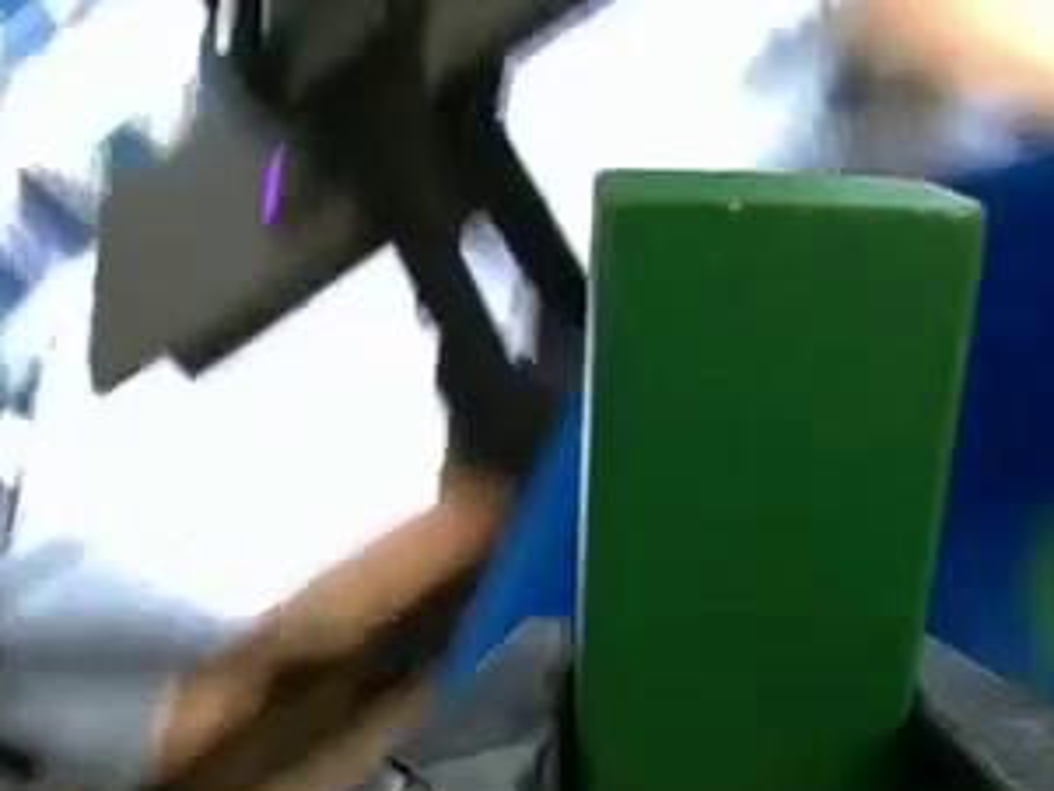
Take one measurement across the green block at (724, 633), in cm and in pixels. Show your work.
Real size ~ 2.5 cm
Edges: (584, 628), (920, 642)
Size in the image = sqrt((920 - 584)**2 + (642 - 628)**2) = 336 px
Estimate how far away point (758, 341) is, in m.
0.077
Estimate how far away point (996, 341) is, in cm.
54.5
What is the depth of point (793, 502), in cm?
8.0
